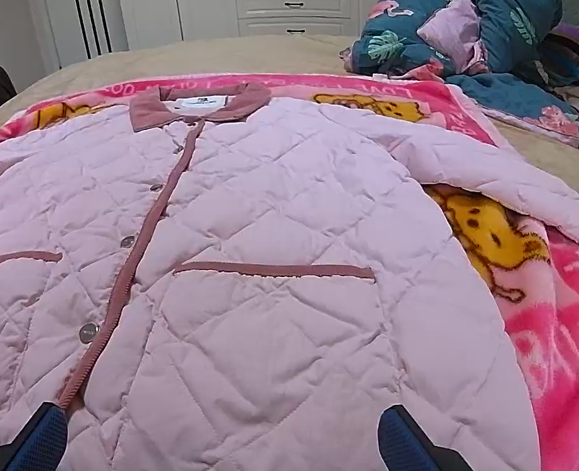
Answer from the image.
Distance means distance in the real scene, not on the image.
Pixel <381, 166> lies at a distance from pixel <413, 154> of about 4.9 centimetres.
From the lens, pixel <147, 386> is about 18.2 centimetres away.
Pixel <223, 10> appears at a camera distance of 233.8 centimetres.
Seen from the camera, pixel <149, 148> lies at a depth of 47.3 centimetres.
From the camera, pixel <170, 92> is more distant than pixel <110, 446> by 50.4 centimetres.
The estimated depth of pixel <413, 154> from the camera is 41.4 centimetres.
